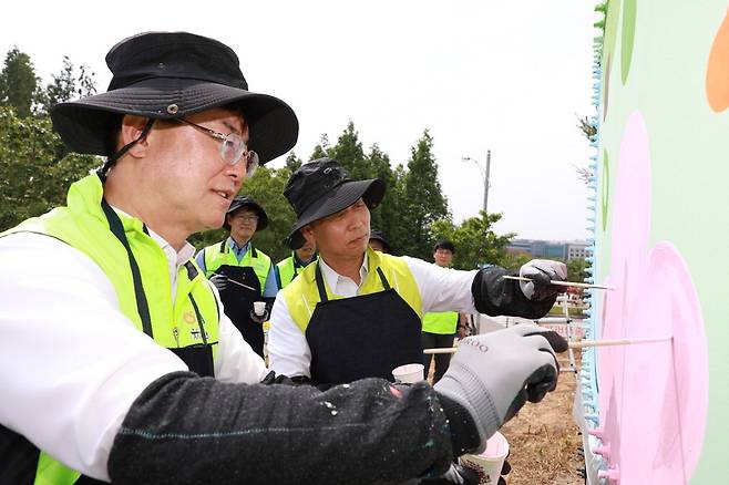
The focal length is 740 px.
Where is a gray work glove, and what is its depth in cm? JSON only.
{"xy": [502, 374], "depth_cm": 88.0}
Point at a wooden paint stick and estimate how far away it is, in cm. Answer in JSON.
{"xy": [576, 343], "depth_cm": 100.0}
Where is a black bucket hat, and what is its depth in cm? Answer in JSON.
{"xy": [173, 94], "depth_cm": 111.7}
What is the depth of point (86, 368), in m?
0.805
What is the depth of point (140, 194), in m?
1.140
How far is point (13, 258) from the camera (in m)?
0.891
